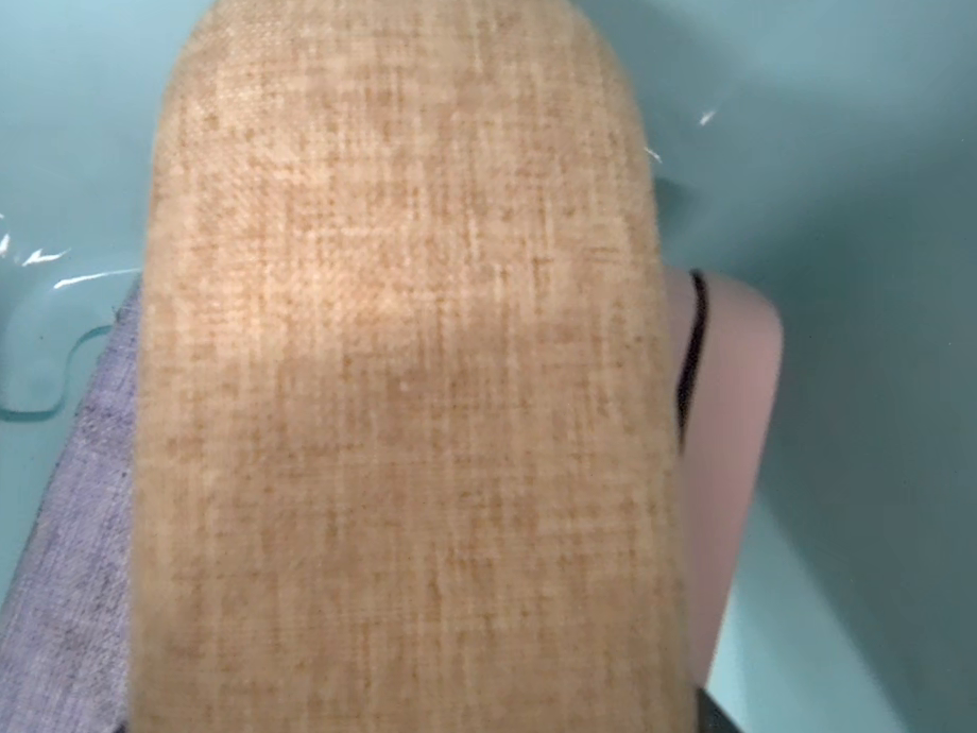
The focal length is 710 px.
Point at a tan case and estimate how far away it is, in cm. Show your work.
Position in the image: (405, 371)
Edge pixels: (136, 453), (675, 453)
Apparent span = 675 - 136 = 539 px
Physical span ≈ 5.7 cm
Depth = focal length · physical span / apparent span = 710 · 5.7 / 539 = 7.5 cm
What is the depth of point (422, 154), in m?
0.08
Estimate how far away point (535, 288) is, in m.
0.08
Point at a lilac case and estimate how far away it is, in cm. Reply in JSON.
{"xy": [75, 526], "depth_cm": 14.4}
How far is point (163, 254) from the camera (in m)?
0.07
